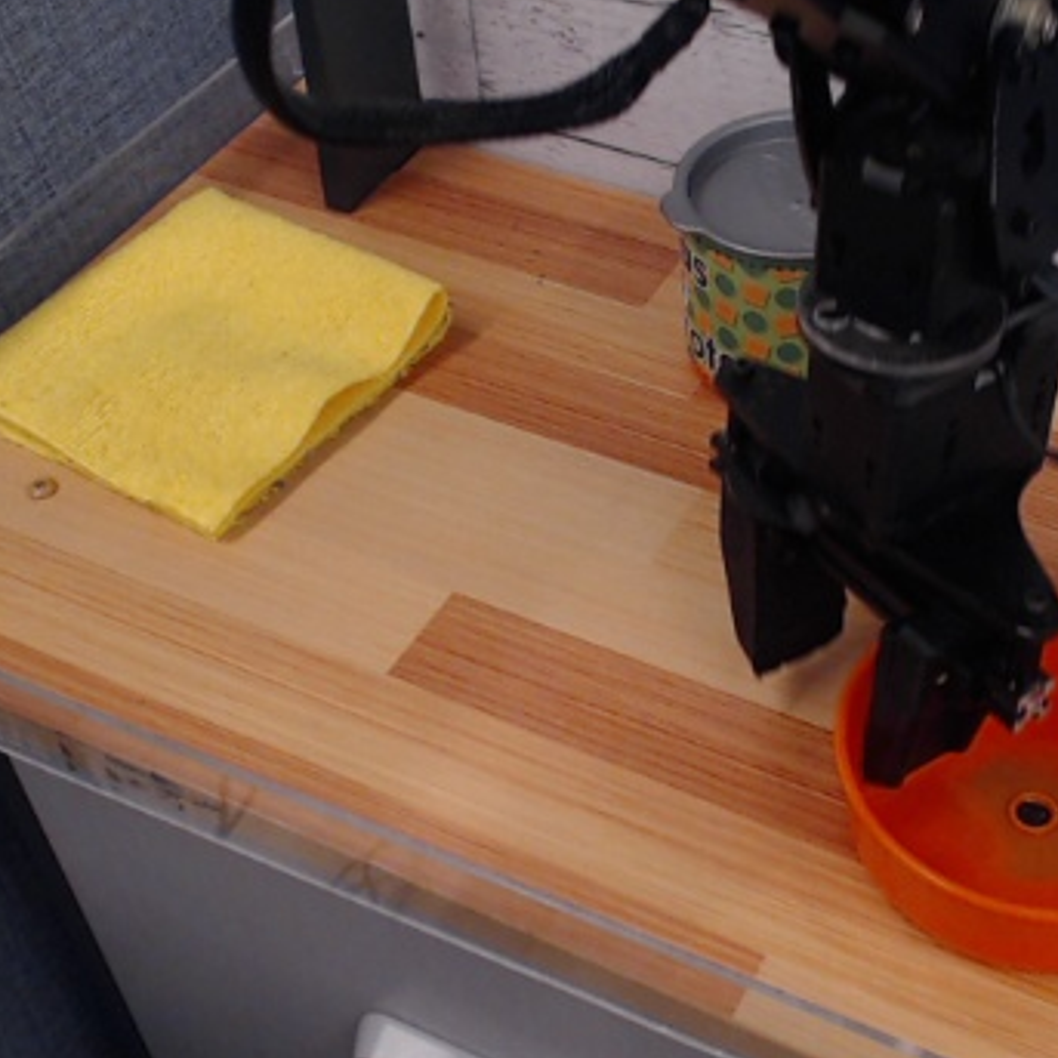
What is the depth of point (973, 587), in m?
0.364
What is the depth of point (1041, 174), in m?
0.332
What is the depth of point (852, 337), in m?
0.348
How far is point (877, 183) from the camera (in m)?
0.332
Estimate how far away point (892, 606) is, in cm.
39.2
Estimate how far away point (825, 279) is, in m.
0.352
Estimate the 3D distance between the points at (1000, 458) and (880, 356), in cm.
5.1
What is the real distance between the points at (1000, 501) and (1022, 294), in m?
0.044
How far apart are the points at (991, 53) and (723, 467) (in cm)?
14.7
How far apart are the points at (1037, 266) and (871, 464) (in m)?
0.050
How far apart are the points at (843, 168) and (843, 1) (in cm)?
6.1
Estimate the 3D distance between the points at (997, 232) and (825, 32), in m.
0.052
